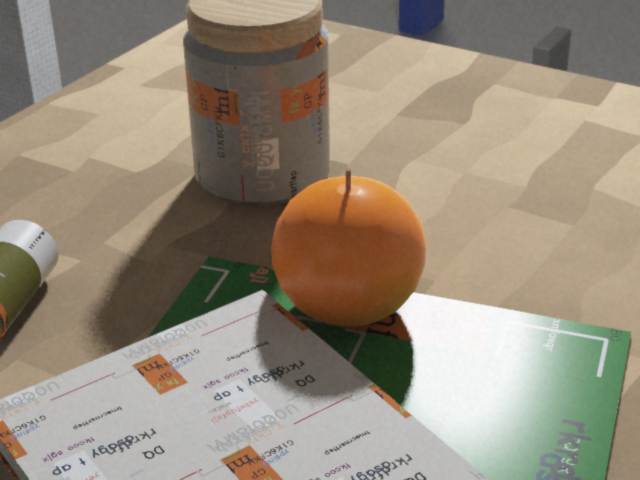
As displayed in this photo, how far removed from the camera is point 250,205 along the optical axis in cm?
64.1

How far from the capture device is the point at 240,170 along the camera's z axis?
62.3 cm

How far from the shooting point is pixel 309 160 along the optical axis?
0.632 meters

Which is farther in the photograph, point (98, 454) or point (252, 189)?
point (252, 189)

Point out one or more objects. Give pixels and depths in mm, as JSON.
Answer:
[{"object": "jar", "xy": [258, 97], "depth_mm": 599}]

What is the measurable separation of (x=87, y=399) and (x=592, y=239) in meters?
0.281

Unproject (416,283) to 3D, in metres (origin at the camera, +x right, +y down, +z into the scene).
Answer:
(0.044, 0.020, 0.526)

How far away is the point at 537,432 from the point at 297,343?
0.110 m

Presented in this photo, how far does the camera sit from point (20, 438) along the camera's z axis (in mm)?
457

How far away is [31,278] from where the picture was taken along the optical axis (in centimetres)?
55.0

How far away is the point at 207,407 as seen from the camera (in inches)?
18.55

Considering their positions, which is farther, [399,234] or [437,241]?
[437,241]

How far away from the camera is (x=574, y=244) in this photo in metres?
0.603

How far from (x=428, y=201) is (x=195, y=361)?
200mm

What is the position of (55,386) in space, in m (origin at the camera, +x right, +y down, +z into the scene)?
(-0.111, 0.062, 0.484)

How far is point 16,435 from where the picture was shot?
45.9 cm

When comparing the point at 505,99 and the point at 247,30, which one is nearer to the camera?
the point at 247,30

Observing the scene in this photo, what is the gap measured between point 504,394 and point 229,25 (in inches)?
9.16
